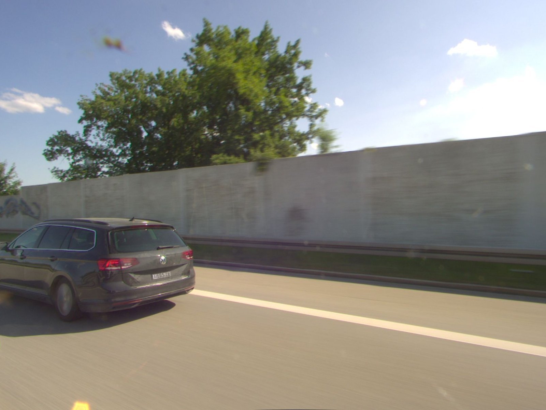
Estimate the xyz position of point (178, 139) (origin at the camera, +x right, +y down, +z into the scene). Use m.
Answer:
(-11.39, -7.63, 41.90)

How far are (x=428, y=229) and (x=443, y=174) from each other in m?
1.49

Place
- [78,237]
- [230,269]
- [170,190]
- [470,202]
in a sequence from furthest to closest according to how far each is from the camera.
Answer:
1. [170,190]
2. [470,202]
3. [78,237]
4. [230,269]

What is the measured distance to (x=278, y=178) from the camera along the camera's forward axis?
38.7 feet

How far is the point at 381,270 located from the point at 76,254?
6033mm

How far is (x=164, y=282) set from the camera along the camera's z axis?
3.78 meters

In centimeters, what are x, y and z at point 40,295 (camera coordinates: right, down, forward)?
(-355, 133, 535)

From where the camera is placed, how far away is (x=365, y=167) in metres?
9.99

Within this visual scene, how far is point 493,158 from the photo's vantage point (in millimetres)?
8143

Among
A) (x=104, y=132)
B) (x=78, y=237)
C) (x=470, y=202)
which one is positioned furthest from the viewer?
(x=104, y=132)

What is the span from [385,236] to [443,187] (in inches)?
82.2

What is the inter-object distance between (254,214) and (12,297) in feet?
24.1

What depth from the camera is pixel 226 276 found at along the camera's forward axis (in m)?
4.10

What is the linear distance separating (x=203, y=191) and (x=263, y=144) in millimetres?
19881

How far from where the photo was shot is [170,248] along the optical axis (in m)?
3.99

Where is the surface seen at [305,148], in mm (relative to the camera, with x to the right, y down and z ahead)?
(4264, -6946, 43007)

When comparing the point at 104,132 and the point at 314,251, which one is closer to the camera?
the point at 314,251

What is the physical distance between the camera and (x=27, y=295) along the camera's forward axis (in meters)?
5.59

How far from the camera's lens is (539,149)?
760 cm

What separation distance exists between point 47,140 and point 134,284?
45.3 m

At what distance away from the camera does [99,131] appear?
4868 centimetres

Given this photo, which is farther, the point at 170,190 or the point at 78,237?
the point at 170,190
